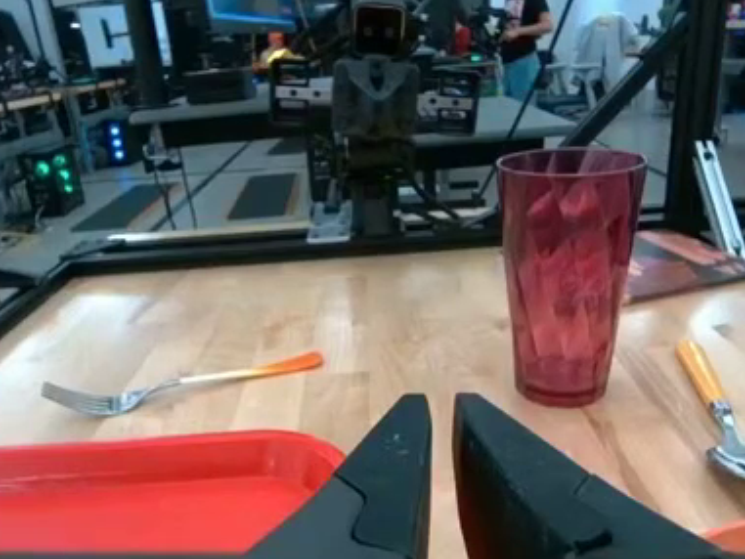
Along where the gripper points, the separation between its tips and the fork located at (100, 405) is 32.4 centimeters.
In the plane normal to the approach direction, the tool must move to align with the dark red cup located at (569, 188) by 9.8 centimeters to the right and 0.3 centimeters up.
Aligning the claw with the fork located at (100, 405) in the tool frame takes 22.1 centimeters to the left and 16.3 centimeters down.
